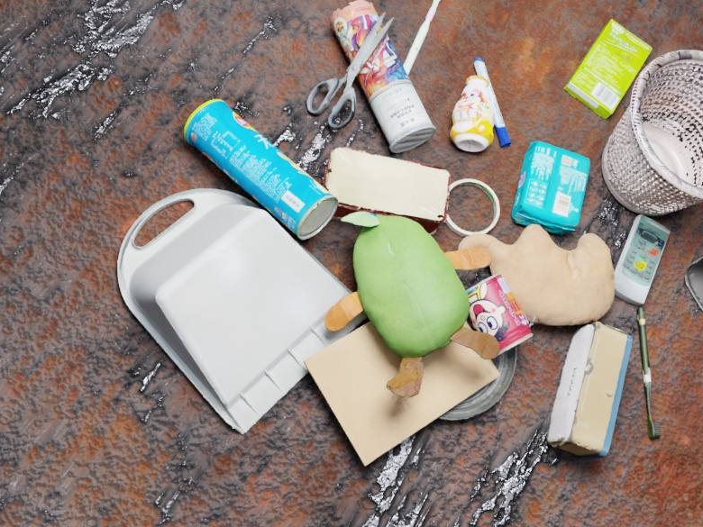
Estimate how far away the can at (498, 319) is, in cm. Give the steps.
Edges: (478, 282), (515, 346)
Real size parallel to the image plane: about 9.8 cm
Size in pixels = sqrt((515 - 478)^2 + (346 - 282)^2) = 74 px
Focal length: about 830 px
Depth = focal length * real size / size in pixels = 830 * 9.8 / 74 = 109.9 cm
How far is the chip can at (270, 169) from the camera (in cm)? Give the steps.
Edges: (193, 110), (326, 225)
Real size parallel to the image plane: about 22.4 cm
Size in pixels = sqrt((326 - 193)^2 + (225 - 110)^2) = 176 px
Depth = focal length * real size / size in pixels = 830 * 22.4 / 176 = 105.6 cm
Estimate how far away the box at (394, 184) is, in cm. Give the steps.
Edges: (324, 179), (447, 199)
Real size parallel to the image plane: about 16.8 cm
Size in pixels = sqrt((447 - 324)^2 + (199 - 179)^2) = 125 px
Depth = focal length * real size / size in pixels = 830 * 16.8 / 125 = 111.6 cm
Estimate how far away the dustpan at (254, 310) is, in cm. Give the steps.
Edges: (144, 211), (305, 375)
Real size parallel to the image plane: about 29.1 cm
Size in pixels = sqrt((305 - 144)^2 + (375 - 211)^2) = 230 px
Depth = focal length * real size / size in pixels = 830 * 29.1 / 230 = 105.0 cm
